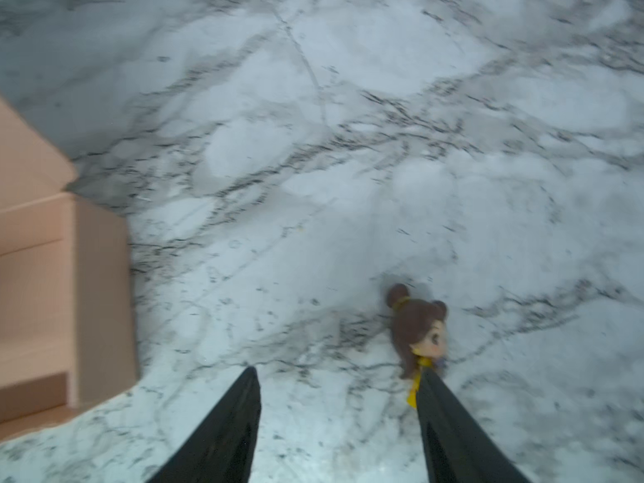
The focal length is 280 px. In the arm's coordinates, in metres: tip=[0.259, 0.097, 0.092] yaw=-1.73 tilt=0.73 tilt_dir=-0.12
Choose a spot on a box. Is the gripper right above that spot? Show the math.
Box: at (18, 288)
Where the gripper would land: (348, 351)
Gap right in the picture ≈ -0.227 m
Gap up in the picture ≈ 0.034 m
Picture right, in the arm's axes = (cos(yaw), sin(yaw)) = (cos(-1.73), sin(-1.73)) = (-0.159, -0.987)
Picture up, in the arm's axes = (-sin(yaw), cos(yaw)) = (0.987, -0.159)
Move = gap right × picture right + gap up × picture up = -0.227 × (-0.159, -0.987) + 0.034 × (0.987, -0.159) = (0.070, 0.219) m
Target = tip + move = (0.259, 0.097) + (0.070, 0.219) = (0.329, 0.316) m
Distance to move = √(0.070² + 0.219²) = 0.230 m
Lined up (within 0.02 m)? 0.230 ≥ 0.02, so no
